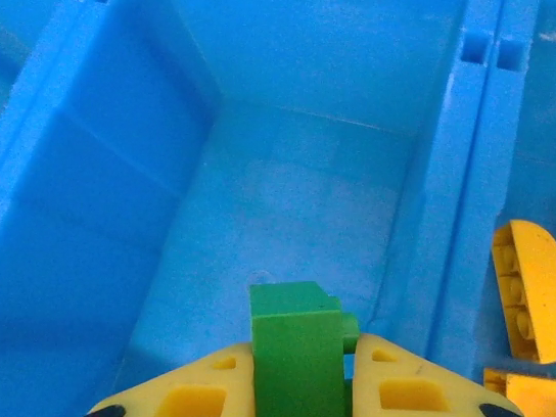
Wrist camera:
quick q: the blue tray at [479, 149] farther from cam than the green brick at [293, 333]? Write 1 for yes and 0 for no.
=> 1
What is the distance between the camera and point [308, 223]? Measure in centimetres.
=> Approx. 23.0 centimetres
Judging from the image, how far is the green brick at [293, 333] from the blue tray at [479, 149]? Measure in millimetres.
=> Approx. 82 millimetres
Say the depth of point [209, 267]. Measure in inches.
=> Approx. 9.2 inches
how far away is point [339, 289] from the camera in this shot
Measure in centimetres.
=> Approx. 21.7 centimetres
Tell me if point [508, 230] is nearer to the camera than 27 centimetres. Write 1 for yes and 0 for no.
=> 1
